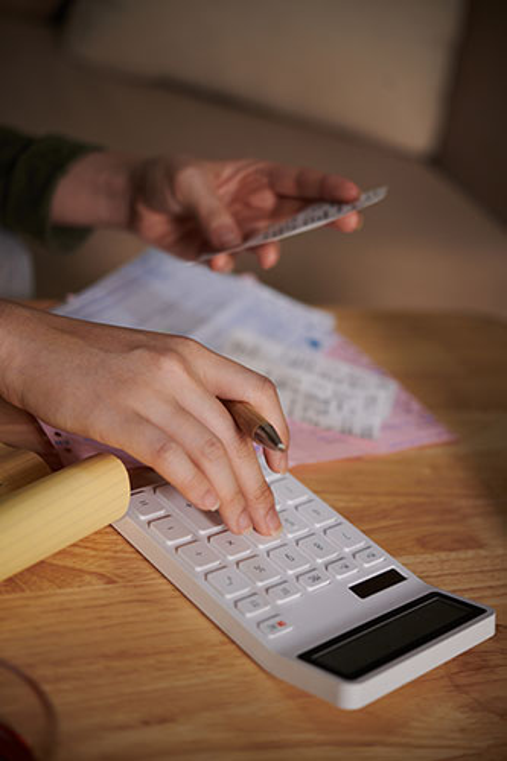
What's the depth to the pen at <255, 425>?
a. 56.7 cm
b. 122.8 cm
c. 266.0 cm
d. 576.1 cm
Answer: a.
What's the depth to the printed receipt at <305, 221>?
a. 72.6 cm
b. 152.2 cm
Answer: a.
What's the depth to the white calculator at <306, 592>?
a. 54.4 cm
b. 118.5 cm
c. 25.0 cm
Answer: a.
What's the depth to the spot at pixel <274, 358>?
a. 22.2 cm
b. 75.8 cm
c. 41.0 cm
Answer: b.
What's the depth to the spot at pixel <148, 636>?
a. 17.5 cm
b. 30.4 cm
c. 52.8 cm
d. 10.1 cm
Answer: c.
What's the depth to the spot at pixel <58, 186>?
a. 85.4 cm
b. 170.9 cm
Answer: a.
